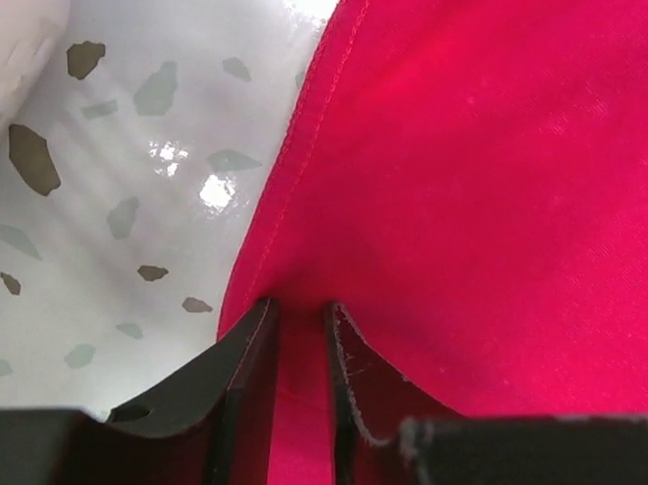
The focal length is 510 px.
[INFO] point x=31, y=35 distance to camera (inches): 4.5
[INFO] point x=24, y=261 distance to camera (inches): 6.0
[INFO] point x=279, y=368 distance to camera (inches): 6.4
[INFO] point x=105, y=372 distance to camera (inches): 6.4
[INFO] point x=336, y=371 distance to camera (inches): 3.7
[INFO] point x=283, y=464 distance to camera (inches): 6.6
